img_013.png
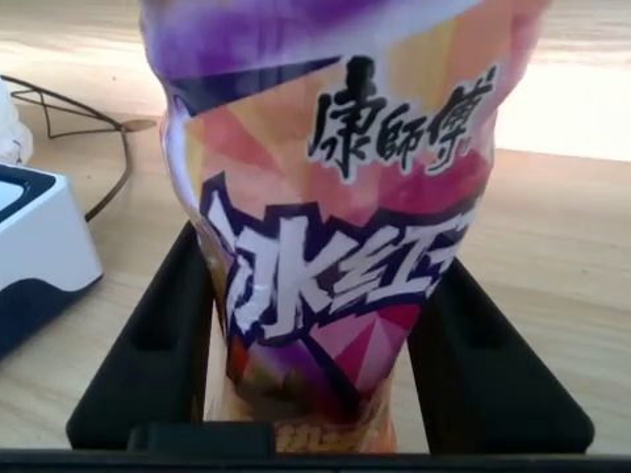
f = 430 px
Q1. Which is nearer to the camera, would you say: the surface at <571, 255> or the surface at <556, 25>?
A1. The surface at <571, 255>.

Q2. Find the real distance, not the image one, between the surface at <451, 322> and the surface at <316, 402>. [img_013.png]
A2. 0.032 m.

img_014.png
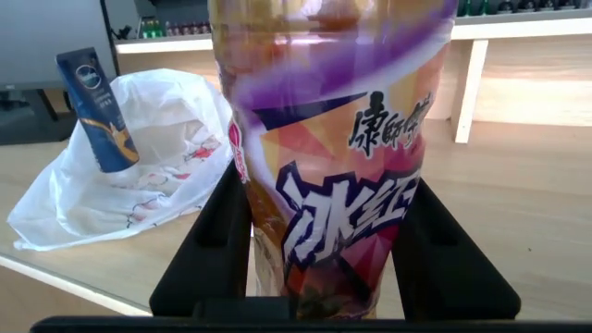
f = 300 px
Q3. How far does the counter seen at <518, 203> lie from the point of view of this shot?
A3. 0.344 m.

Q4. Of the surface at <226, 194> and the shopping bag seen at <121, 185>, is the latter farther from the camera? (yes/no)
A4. Yes.

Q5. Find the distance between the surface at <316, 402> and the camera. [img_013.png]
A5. 0.089 m.

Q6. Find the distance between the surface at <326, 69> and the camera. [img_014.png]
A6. 0.060 m.

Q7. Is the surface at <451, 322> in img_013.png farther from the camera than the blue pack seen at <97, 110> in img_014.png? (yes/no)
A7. No.

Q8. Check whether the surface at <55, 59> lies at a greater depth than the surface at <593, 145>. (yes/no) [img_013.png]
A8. Yes.

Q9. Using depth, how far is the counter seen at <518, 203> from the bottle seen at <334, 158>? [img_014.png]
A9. 0.371 m.

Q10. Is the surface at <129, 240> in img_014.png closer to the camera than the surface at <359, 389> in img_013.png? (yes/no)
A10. No.

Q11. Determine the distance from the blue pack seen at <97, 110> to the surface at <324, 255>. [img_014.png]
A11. 0.436 m.

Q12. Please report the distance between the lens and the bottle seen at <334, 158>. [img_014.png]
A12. 0.070 m.

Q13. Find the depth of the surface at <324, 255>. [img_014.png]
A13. 0.084 m.

